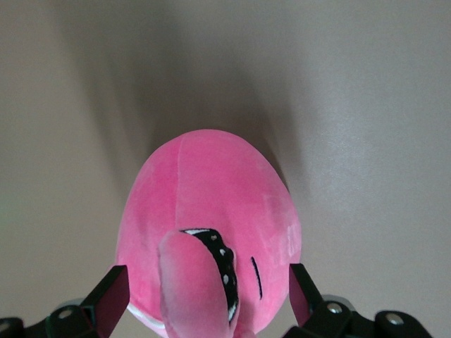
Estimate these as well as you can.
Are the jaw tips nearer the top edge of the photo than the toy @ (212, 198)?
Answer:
No.
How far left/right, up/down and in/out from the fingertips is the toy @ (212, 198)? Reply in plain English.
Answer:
Head 0.1 cm right, 3.9 cm up and 2.2 cm forward.
